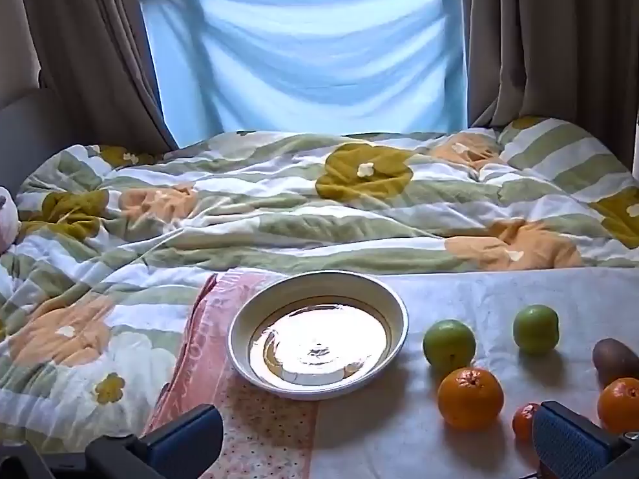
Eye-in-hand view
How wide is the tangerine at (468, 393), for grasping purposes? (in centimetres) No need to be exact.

6 centimetres

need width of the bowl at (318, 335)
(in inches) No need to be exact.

8 inches

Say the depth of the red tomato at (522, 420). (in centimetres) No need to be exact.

41 centimetres

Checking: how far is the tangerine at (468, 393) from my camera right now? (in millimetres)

418 millimetres

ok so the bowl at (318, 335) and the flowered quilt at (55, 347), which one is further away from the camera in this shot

the flowered quilt

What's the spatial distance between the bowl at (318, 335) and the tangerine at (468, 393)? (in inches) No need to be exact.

8 inches

